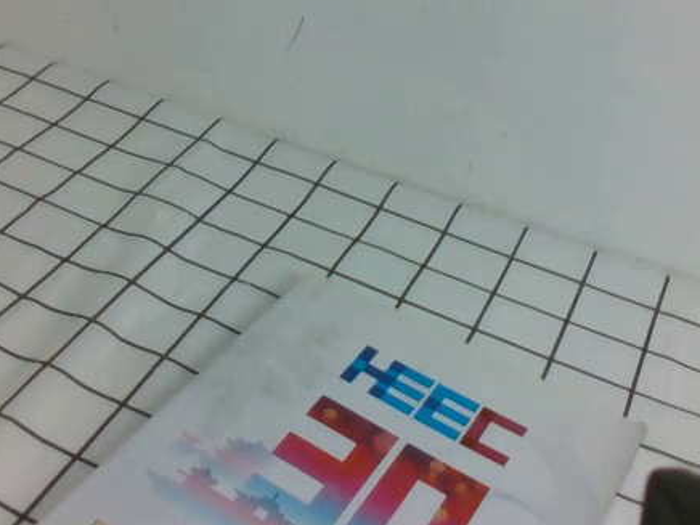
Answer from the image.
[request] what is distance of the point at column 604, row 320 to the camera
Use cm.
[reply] 61.4 cm, roughly.
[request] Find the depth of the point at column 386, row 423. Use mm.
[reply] Its depth is about 511 mm.
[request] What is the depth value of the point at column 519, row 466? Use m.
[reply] Approximately 0.505 m.
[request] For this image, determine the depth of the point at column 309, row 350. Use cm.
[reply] Somewhere near 54.5 cm.
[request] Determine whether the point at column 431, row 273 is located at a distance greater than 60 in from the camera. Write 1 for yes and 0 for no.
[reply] 0
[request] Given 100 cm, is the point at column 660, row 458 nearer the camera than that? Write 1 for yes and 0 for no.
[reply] 1
